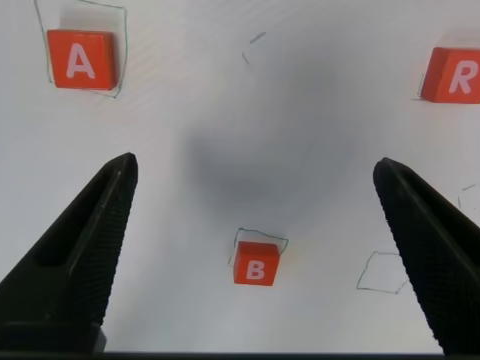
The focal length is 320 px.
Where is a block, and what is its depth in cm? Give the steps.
Position in the image: (461, 68)
Opposite edges: (459, 102), (461, 48)
Apparent size = √((461 - 459)² + (102 - 48)²) = 54 px
Actual size ≈ 3.0 cm
Depth = focal length · actual size / apparent size = 320 · 3.0 / 54 = 17.8 cm
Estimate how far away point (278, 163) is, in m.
0.22
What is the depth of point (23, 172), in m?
0.21
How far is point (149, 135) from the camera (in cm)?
20.6
